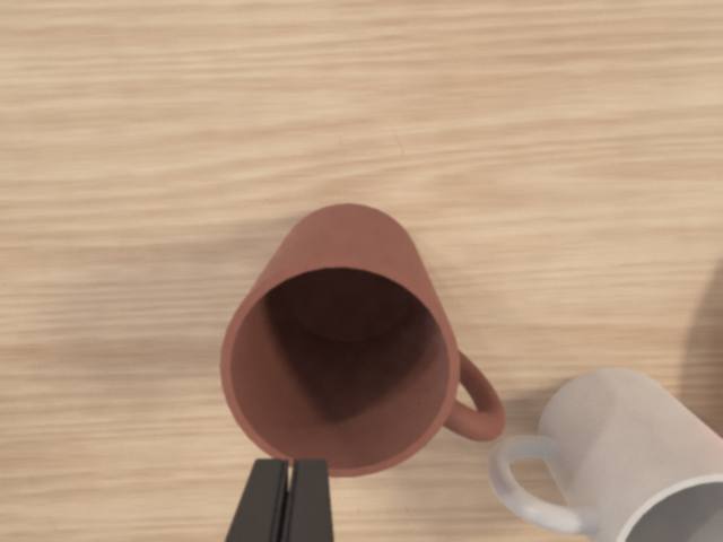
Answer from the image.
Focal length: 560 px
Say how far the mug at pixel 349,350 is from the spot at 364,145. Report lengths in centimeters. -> 9.4 centimeters
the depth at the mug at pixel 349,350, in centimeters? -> 26.0 centimeters
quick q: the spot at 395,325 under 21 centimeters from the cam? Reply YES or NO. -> NO
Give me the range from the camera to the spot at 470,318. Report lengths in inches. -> 10.7 inches
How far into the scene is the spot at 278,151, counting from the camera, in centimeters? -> 25.2 centimeters
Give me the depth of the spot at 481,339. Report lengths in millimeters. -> 275 millimeters
